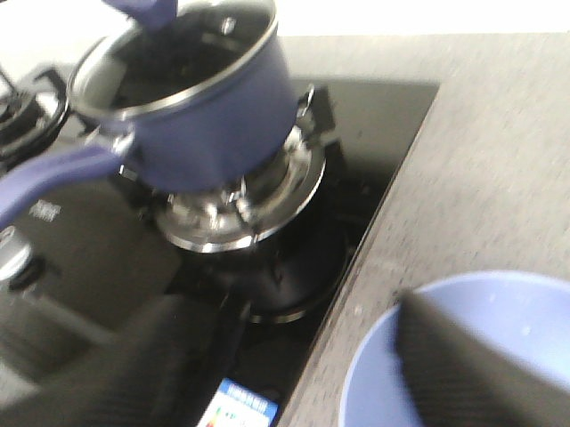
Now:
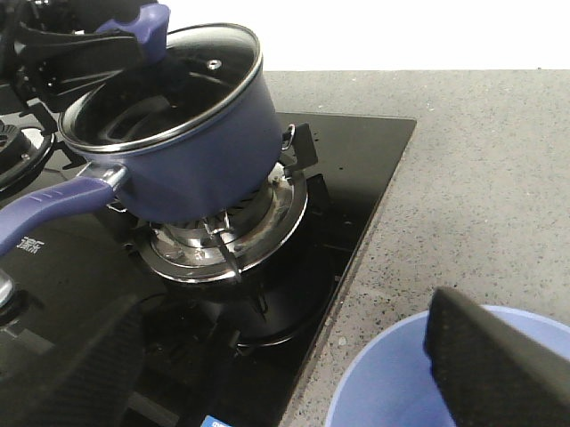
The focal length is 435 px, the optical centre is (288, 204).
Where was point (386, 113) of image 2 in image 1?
[406, 76]
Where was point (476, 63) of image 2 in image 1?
[505, 22]
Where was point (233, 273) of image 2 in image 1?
[248, 242]
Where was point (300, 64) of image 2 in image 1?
[317, 25]
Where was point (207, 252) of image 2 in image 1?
[222, 220]
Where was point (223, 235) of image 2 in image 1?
[238, 203]
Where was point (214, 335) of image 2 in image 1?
[229, 303]
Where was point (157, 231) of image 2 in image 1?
[172, 198]
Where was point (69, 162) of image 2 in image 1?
[83, 129]
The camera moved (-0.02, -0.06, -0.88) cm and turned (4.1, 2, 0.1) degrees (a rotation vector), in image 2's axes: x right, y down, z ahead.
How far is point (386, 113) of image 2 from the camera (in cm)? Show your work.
In image 1: (406, 76)
Lens distortion: small
With the camera's turn undone = (406, 76) rotated by (-4.1, -2, -0.1) degrees = (388, 110)
Shift in y = 110 - 113 = -3 px, too small to triangulate
Depth by eye: about 49.3 cm
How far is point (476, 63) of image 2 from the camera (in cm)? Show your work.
In image 1: (505, 22)
Lens distortion: small
With the camera's turn undone = (505, 22) rotated by (-4.1, -2, -0.1) degrees = (481, 60)
Shift in x = 481 - 476 = 5 px, too small to triangulate
Depth by eye: about 50.9 cm
